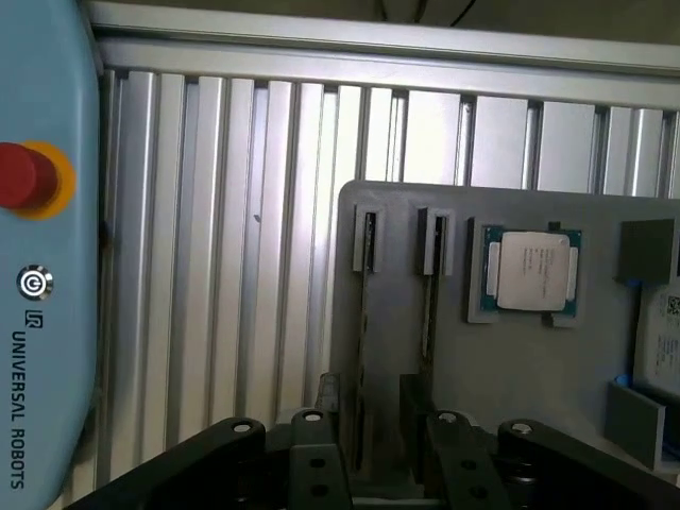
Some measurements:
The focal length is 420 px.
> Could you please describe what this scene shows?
A black robotic gripper reaches in from the bottom of the view, over a gray fixture that holds computer parts, including a silver processor chip. The fixture rests on a ribbed metal surface. On the left is part of a blue Universal Robots device with a red button.
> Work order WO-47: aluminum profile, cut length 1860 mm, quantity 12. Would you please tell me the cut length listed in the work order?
1860 mm
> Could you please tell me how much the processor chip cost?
I can't tell its price from the photo.
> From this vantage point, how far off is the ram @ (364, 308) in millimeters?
214mm.
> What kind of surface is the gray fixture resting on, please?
A ribbed, silvery metal surface.
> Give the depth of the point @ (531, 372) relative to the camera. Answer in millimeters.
240mm.
